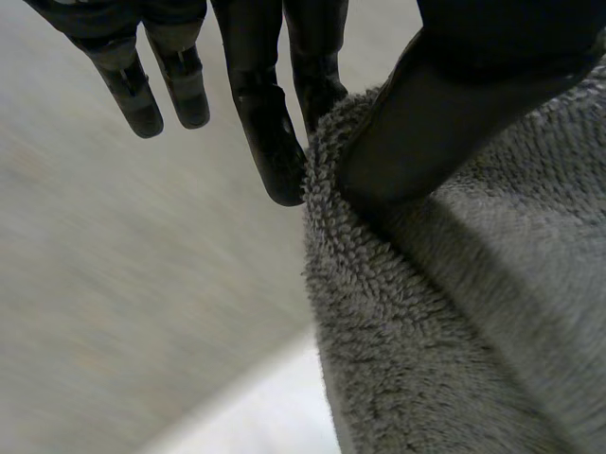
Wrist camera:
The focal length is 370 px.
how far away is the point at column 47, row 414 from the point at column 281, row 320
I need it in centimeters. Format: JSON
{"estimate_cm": 32.4}

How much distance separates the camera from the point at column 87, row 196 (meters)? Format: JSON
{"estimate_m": 0.481}

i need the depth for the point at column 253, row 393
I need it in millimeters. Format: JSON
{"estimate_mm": 497}

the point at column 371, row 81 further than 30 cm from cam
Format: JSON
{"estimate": true}

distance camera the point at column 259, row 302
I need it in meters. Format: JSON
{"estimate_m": 0.571}

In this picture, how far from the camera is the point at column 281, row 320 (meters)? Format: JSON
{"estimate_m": 0.585}

